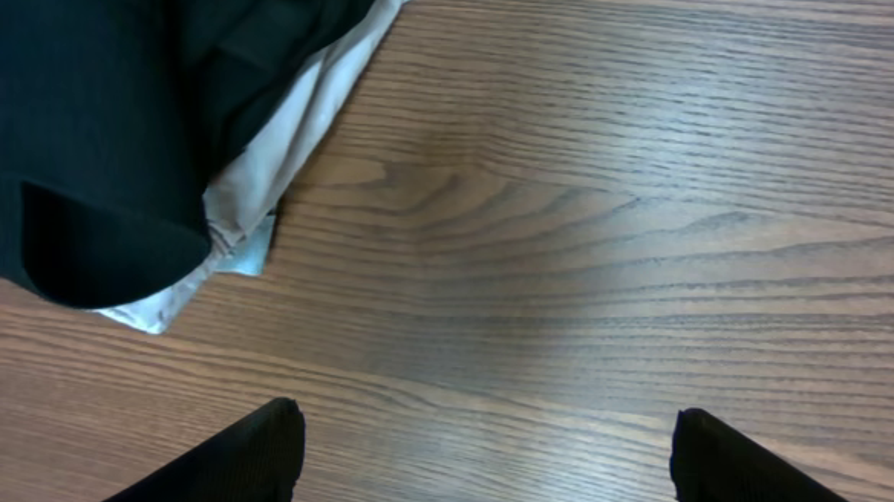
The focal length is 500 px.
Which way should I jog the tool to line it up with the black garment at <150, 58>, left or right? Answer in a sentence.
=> Compared with the jaws, the black garment at <150, 58> is off to the left.
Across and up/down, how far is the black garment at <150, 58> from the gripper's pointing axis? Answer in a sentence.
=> In the gripper frame, pointing the fingers straight at the black garment at <150, 58> calls for a shift of 9.8 centimetres left and 5.9 centimetres up.
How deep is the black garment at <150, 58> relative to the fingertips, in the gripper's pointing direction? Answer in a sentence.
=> Along the tool axis, the black garment at <150, 58> sits beyond the tool tip by 8.1 centimetres.
